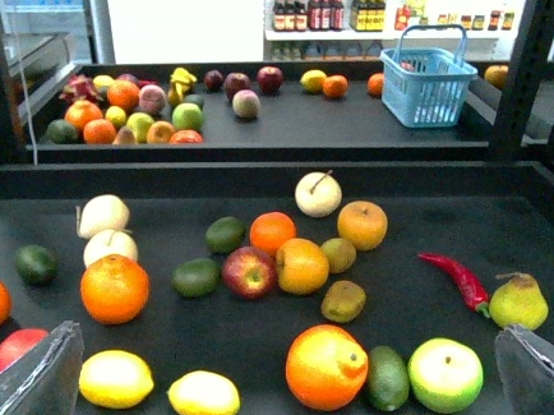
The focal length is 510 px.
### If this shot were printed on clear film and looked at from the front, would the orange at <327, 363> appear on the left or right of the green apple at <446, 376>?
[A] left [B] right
A

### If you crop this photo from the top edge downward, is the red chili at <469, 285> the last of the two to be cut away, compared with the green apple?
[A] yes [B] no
B

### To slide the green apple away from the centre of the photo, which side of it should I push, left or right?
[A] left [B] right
A

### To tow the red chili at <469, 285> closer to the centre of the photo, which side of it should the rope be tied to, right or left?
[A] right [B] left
B

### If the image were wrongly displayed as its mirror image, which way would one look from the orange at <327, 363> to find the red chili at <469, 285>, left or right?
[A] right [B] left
B

